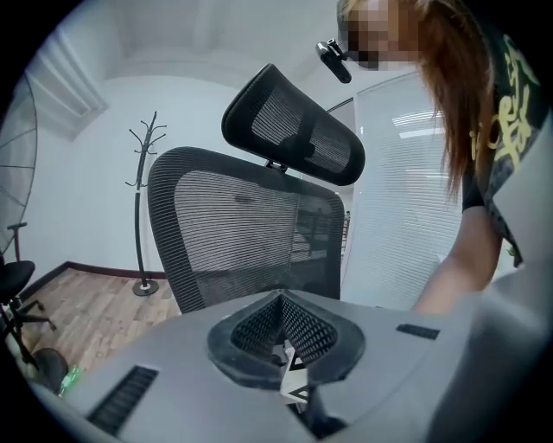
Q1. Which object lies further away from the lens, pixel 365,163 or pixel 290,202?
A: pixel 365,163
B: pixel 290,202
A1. A: pixel 365,163

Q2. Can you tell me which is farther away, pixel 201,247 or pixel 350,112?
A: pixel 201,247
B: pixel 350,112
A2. B: pixel 350,112

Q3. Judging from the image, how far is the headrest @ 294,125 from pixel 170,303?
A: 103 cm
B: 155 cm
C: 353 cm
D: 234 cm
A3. B: 155 cm

